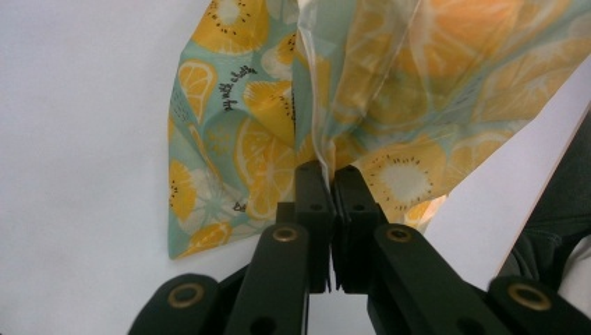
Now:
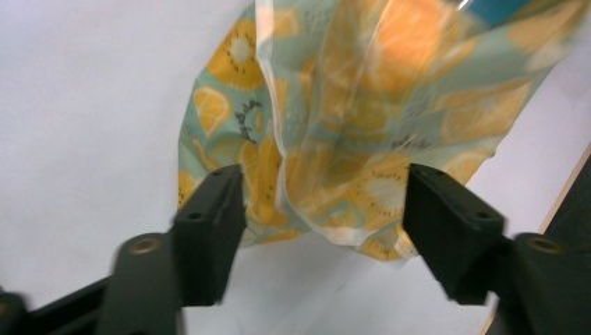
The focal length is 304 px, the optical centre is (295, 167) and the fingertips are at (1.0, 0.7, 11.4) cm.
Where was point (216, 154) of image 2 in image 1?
[212, 141]
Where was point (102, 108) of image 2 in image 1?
[67, 88]
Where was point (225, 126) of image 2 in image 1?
[210, 104]
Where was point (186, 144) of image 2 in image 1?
[181, 131]
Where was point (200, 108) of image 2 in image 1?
[185, 88]
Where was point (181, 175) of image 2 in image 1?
[175, 166]
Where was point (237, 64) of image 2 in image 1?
[225, 27]
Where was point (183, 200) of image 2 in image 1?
[177, 194]
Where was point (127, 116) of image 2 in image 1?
[99, 97]
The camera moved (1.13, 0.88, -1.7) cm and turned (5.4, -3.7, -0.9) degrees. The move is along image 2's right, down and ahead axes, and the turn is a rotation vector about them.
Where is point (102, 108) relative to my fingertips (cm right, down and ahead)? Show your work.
Match in image 1: (67, 88)
Lens distortion: small
Without the rotation = (67, 88) rotated by (-5.4, 3.7, 0.9) degrees = (101, 118)
Disparity in y = 118 - 108 = 10 px
Pixels from centre = 118 - 167 = -49 px
Depth = (focal length * move down - pixels from centre * move ahead) / disparity = (304 * 0.88 - (-49) * (-1.7)) / 10 = (267.52 - 83.3) / 10 = 184.22 / 10 = 18.4 cm
Right of the camera: about -11.8 cm
Down from the camera: about -3.7 cm
From the fingertips = (right, down, depth) - fingertips = (-11.8, -3.7, 18.4) - (1.0, 0.7, 11.4) = (-12.8, -4.4, 7.0) cm
Between the fingers? no
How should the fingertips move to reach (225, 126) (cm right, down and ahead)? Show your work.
Match in image 1: (210, 104)
Lens distortion: small
Without the rotation = (210, 104) rotated by (-5.4, 3.7, 0.9) degrees = (233, 133)
Disparity in x = 233 - 225 = 8 px, too small to triangulate
Depth by eye: about 15.7 cm
Right of the camera = (x - centre x) * depth / focal length = (225 - 295) * 15.7 / 304 = -3.6 cm
Down from the camera = (y - centre y) * depth / focal length = (126 - 167) * 15.7 / 304 = -2.1 cm
From the fingertips = (right, down, depth) - fingertips = (-3.6, -2.1, 15.7) - (1.0, 0.7, 11.4) = (-4.6, -2.8, 4.3) cm
Between the fingers? no
